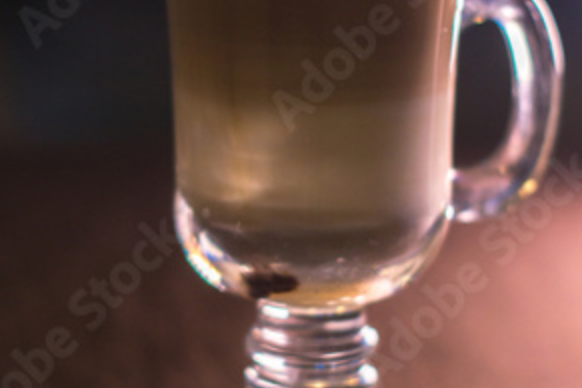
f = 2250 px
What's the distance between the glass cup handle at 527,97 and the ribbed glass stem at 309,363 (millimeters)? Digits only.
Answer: 81
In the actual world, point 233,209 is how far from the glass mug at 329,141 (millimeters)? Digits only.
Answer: 27
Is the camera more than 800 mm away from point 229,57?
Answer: No
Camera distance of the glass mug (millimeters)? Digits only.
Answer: 485
